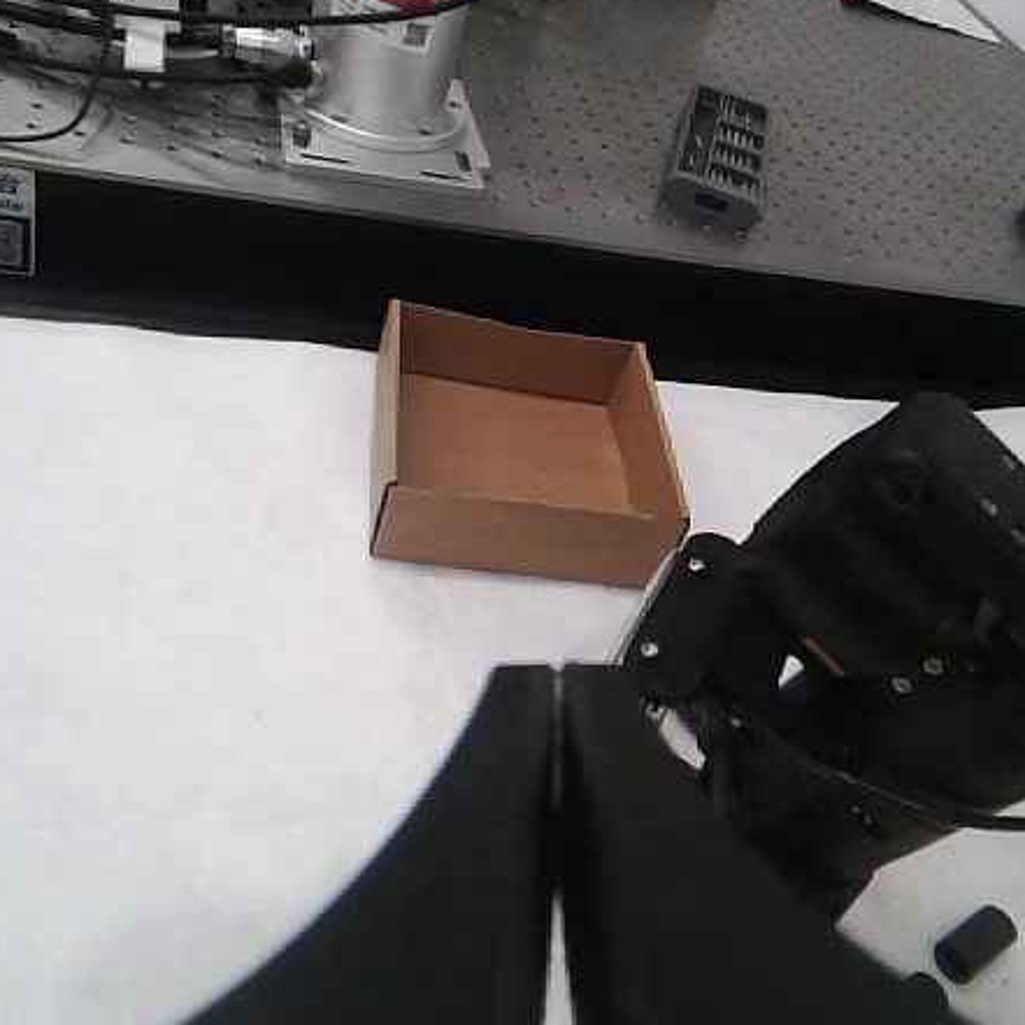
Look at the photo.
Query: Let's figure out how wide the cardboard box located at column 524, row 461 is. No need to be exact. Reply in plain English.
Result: Approximately 0.16 m.
